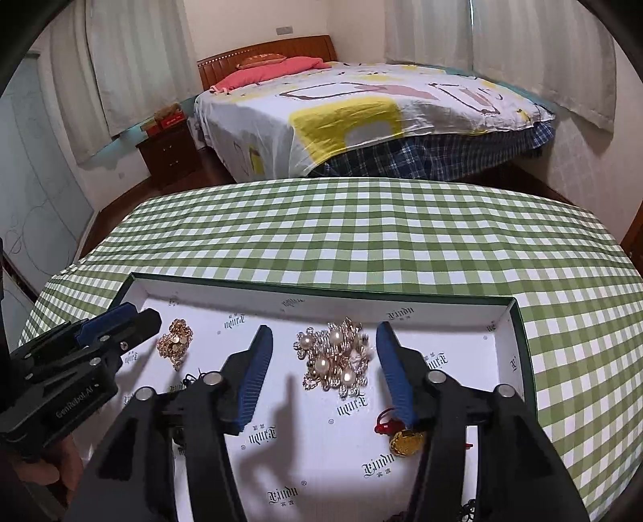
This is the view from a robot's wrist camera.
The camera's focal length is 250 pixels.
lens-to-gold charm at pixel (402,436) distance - 4.2 in
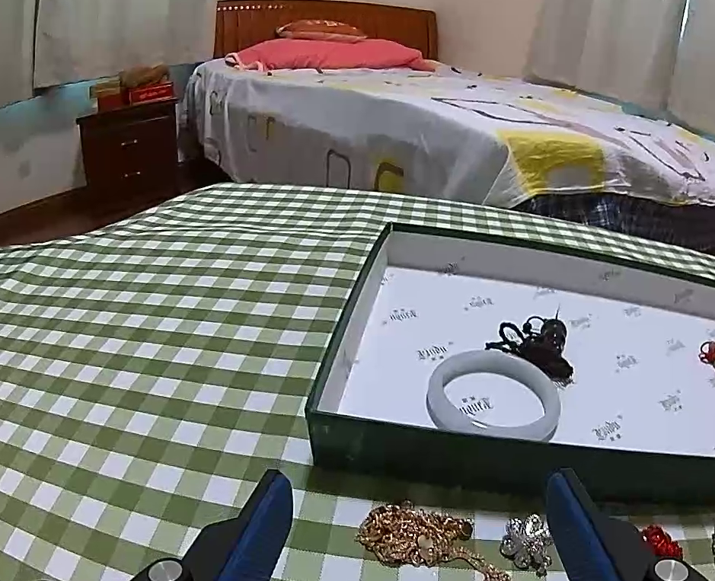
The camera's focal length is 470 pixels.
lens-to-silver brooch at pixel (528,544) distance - 6.0 in
